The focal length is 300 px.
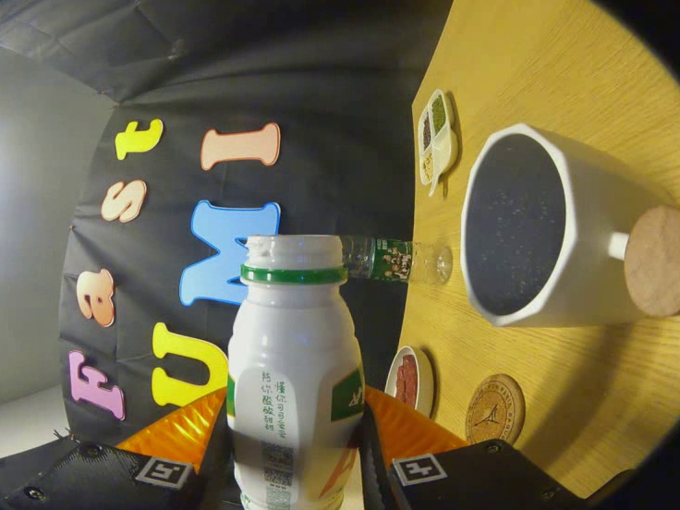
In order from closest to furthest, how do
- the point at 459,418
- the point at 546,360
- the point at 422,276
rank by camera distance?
the point at 546,360 < the point at 459,418 < the point at 422,276

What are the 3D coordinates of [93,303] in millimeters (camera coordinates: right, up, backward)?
(-927, -205, -860)

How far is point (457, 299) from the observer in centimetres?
33.7

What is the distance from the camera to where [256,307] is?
93 mm

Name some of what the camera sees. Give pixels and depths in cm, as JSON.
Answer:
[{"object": "bottle", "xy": [294, 384], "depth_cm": 8.4}]

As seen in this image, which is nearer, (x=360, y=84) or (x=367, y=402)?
(x=367, y=402)

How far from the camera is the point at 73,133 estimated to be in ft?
3.093

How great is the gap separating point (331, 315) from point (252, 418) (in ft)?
0.165

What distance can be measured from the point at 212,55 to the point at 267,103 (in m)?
0.294

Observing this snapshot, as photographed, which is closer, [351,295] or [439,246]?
[439,246]

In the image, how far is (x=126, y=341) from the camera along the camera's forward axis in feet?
2.664

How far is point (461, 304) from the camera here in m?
0.318

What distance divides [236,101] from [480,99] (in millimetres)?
874

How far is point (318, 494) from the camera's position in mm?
90

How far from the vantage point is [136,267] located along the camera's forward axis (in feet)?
2.816

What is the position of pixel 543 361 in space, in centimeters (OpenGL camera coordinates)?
(13.0, -7.2, -14.6)

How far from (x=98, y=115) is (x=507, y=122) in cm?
173.0

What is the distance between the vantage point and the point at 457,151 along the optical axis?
0.375 meters
